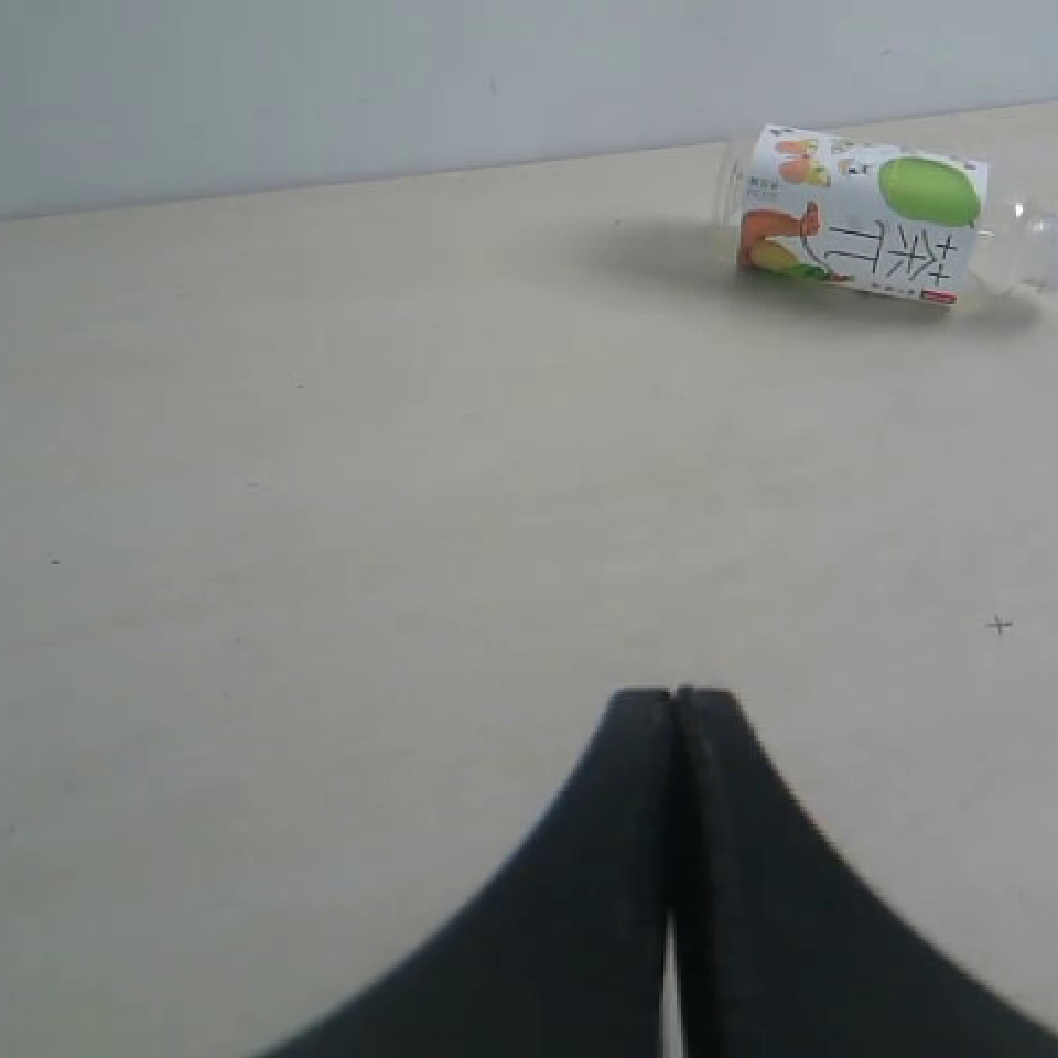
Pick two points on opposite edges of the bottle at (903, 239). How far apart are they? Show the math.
True size ≈ 6.6 cm
Edge pixels: (894, 294), (920, 153)
Size in pixels = √((920 - 894)² + (294 - 153)²) = 143 px
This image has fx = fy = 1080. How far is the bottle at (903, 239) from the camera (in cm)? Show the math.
Depth = focal length × true size / size in pixels = 1080 × 6.6 / 143 = 49.8 cm
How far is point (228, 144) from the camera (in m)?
0.552
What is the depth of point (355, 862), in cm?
30.3
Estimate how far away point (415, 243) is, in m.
0.548
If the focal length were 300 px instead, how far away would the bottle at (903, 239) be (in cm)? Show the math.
Depth = focal length × true size / size in pixels = 300 × 6.6 / 143 = 13.8 cm
